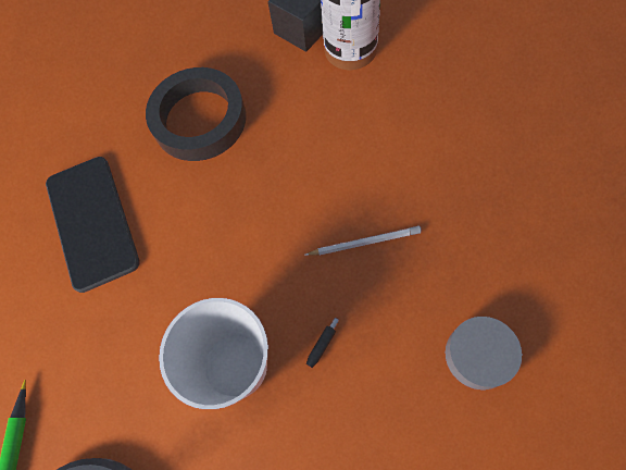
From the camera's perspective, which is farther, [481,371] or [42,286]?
[42,286]

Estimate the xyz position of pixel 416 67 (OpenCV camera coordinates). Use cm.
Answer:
(11.7, -18.8, 58.4)

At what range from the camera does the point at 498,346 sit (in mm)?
440

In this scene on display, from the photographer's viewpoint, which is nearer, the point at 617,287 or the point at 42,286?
the point at 617,287

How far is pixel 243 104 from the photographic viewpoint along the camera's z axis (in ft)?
1.868

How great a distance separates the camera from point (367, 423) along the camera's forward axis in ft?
1.465

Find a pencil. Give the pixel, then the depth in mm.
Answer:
(366, 240), 503 mm

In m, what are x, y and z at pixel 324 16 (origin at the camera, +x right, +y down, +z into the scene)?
(0.012, -0.227, 0.538)

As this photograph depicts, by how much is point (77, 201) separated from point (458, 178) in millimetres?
398

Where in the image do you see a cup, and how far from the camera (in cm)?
(214, 354), 47.5 cm

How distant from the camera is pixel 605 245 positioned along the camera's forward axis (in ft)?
1.612

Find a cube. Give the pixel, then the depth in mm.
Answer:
(297, 13), 561 mm

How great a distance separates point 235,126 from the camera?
1.794 ft

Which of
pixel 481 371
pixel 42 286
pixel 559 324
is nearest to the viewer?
pixel 481 371

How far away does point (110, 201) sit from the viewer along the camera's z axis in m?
0.538

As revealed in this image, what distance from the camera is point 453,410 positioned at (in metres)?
0.446

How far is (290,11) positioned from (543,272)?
0.377 metres

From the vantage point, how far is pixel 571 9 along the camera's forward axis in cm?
59.9

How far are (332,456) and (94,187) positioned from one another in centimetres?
36.2

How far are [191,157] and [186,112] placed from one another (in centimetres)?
6.6

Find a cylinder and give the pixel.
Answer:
(483, 353)
